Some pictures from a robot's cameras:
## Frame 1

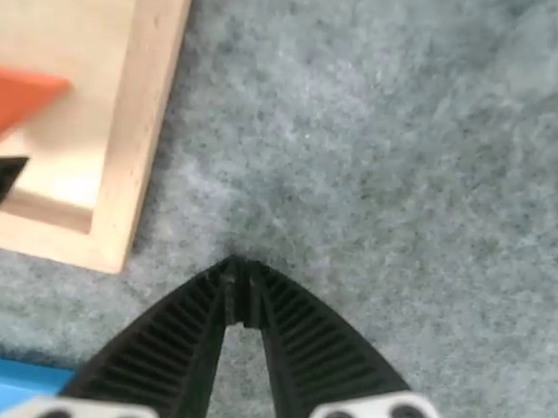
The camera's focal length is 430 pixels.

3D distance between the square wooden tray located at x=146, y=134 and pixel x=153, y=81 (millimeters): 12
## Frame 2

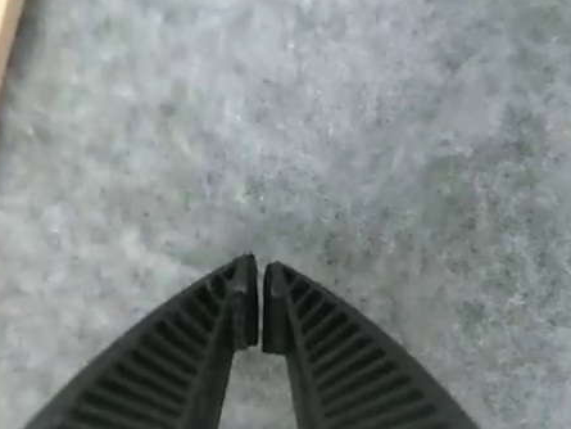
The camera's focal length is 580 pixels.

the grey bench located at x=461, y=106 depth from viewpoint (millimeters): 136
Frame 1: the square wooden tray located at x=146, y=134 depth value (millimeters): 99
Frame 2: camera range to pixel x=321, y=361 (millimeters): 96
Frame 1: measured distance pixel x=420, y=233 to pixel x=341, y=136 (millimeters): 34
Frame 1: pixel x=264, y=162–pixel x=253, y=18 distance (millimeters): 33
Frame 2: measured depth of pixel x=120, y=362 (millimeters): 94
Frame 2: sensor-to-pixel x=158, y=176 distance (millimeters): 128
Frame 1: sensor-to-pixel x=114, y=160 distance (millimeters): 101
